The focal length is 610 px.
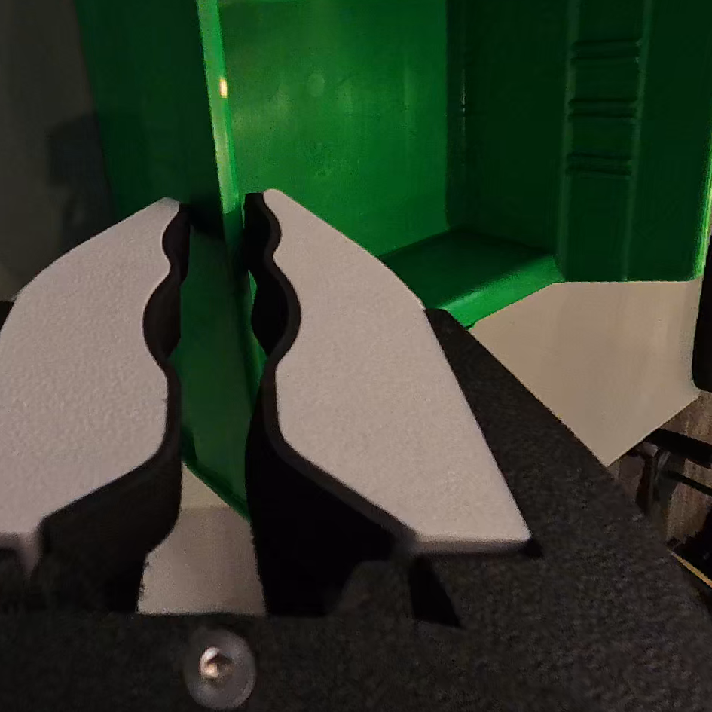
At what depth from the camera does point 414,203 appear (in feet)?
0.951

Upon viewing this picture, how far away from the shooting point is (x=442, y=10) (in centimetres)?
26.3

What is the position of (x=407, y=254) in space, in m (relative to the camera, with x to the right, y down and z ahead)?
(0.021, -0.050, 0.290)

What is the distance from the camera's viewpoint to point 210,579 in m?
0.290

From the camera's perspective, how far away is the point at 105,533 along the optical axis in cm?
6.8

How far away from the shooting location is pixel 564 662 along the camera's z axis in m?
0.065

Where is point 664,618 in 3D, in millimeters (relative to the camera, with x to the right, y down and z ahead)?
(27, 23, 70)

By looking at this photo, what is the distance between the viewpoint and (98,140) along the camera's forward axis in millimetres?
181

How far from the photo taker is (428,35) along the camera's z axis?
0.262 metres

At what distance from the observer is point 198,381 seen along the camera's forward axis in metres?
0.163

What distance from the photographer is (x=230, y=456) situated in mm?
162
